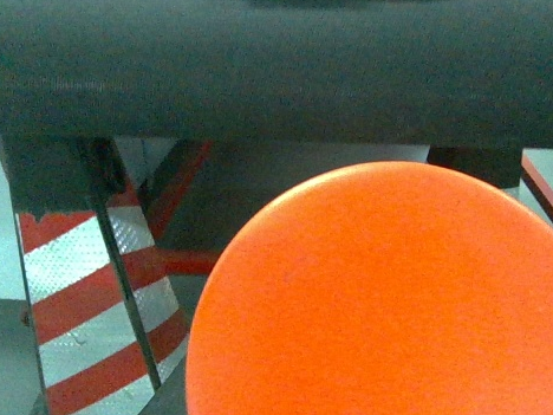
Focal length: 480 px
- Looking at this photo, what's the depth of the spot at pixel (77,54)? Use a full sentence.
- In this image, the depth of the spot at pixel (77,54) is roughly 23.4cm.
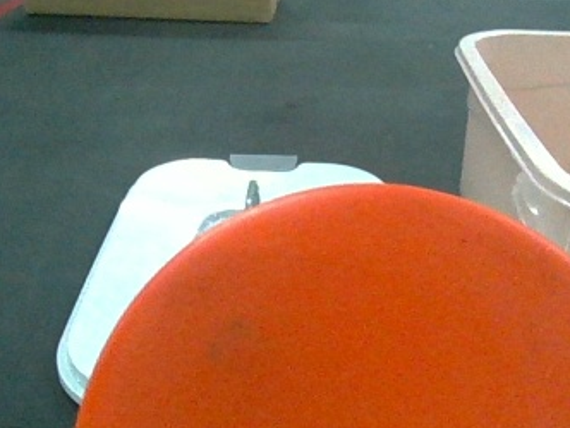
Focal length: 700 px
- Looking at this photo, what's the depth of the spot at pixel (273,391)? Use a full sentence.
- In this image, the depth of the spot at pixel (273,391) is roughly 6.7cm.
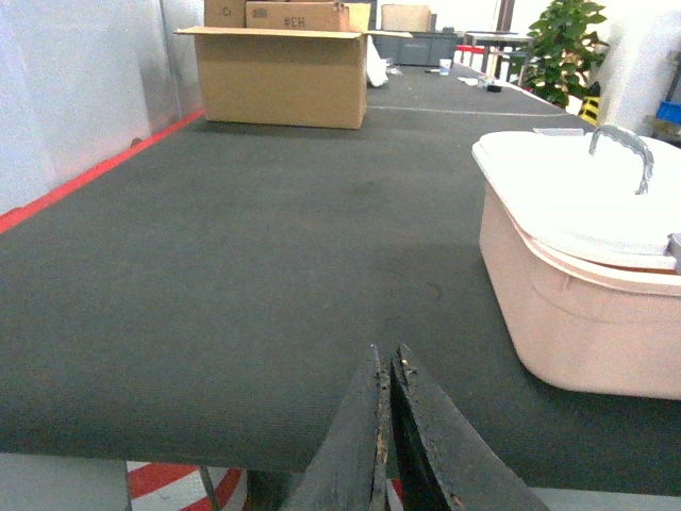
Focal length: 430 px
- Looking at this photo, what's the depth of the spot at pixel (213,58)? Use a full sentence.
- In this image, the depth of the spot at pixel (213,58) is roughly 116.8cm.
